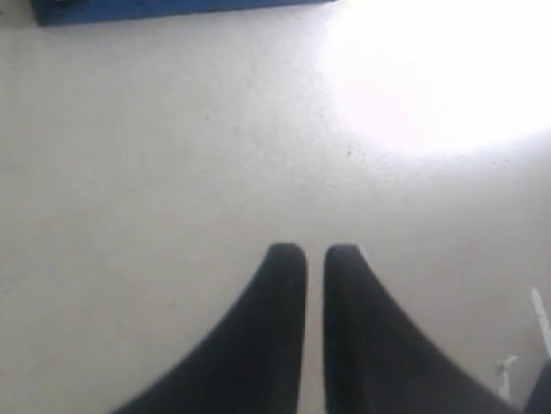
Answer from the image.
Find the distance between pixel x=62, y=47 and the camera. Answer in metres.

0.227 metres from the camera.

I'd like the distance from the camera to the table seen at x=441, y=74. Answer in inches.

Roughly 18.4 inches from the viewpoint.

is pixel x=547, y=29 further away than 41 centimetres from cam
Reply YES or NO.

YES

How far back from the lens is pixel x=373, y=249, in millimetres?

About 357 millimetres.

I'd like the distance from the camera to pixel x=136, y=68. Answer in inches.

The camera is 9.8 inches from pixel x=136, y=68.

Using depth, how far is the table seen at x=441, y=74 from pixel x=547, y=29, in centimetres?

That's roughly 32.0 centimetres.

